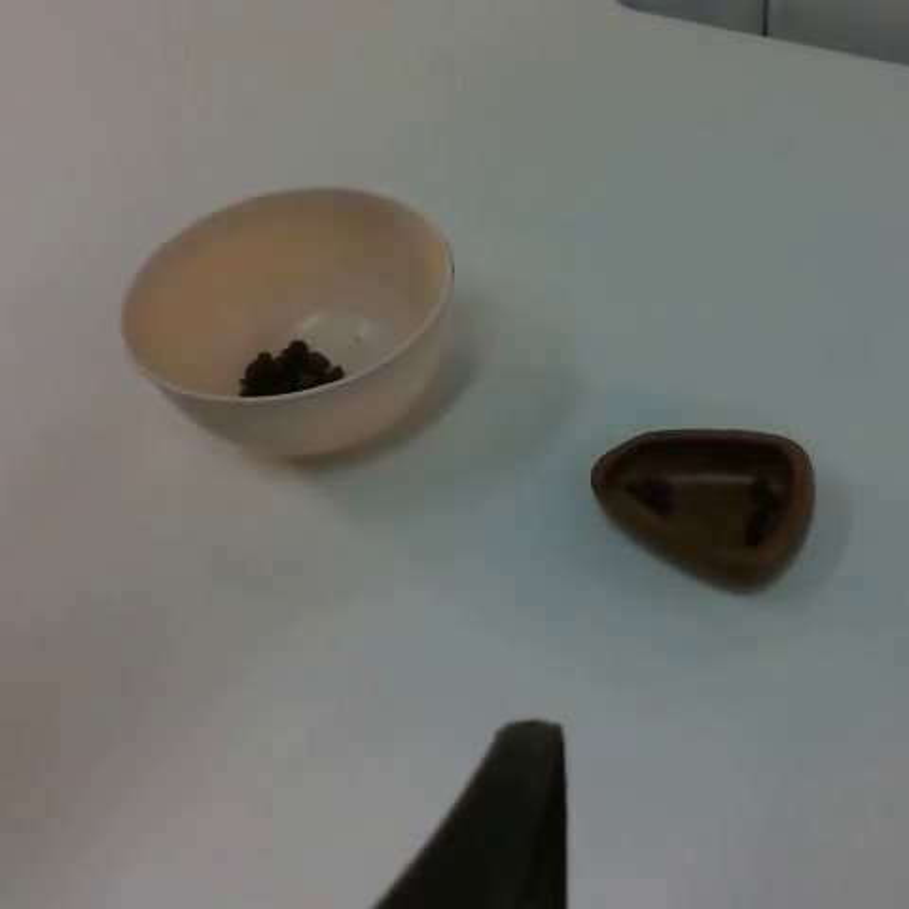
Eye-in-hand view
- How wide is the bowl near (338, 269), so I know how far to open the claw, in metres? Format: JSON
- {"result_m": 0.141}
